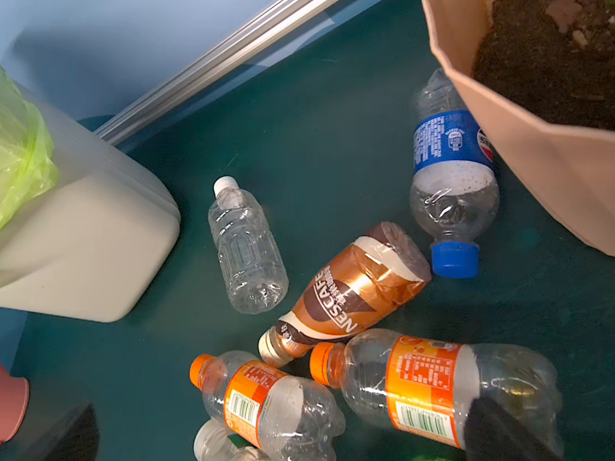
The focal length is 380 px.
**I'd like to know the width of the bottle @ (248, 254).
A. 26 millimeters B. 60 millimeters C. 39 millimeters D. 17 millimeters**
B.

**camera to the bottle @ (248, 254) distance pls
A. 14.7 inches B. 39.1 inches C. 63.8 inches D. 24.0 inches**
A.

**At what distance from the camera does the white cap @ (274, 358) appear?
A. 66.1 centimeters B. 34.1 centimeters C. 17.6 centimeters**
B.

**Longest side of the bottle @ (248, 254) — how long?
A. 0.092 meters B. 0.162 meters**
B.

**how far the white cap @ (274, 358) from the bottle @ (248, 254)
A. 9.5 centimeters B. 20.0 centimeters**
A.

